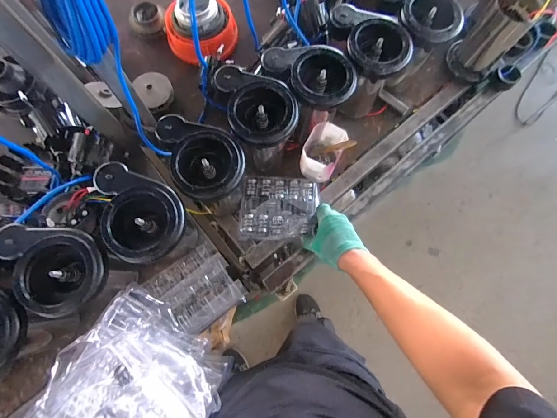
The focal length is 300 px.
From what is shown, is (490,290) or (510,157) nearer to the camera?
(490,290)

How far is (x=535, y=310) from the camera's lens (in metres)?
1.331

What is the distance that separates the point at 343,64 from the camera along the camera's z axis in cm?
52.0

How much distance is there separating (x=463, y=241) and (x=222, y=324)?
1.202 metres

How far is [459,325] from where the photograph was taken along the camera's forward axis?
1.257 feet

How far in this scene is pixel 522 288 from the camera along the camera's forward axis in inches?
52.65

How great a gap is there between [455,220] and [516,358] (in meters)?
0.659

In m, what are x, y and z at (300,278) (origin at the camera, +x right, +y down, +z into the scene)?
(0.101, 0.321, 1.376)

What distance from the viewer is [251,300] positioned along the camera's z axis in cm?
132.3

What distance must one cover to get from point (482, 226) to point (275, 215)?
1.306 metres

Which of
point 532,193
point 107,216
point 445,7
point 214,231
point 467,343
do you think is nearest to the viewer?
point 467,343

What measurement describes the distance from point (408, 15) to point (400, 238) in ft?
3.434

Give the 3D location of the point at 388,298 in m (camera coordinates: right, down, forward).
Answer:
(0.160, 0.131, 0.437)

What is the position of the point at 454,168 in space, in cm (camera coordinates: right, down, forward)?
(86.5, -19.7, 147.5)

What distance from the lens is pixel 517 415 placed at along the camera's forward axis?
0.909ft

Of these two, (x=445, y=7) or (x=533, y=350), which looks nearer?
(x=445, y=7)

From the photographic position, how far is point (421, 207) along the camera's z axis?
1.491m

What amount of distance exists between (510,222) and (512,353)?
0.606 m

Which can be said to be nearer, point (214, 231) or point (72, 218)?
point (72, 218)

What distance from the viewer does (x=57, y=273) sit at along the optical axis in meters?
0.422

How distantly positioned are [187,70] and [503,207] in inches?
61.31

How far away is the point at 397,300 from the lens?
1.411 feet

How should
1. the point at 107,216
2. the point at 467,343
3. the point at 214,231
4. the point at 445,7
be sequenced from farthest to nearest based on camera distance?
the point at 214,231, the point at 445,7, the point at 107,216, the point at 467,343
